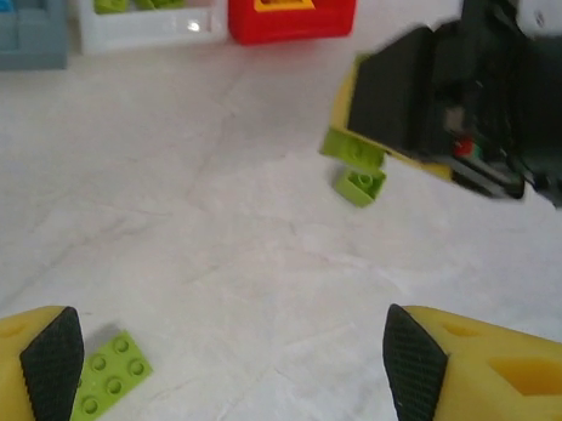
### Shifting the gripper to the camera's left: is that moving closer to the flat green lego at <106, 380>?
yes

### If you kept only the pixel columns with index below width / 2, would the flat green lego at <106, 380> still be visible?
yes

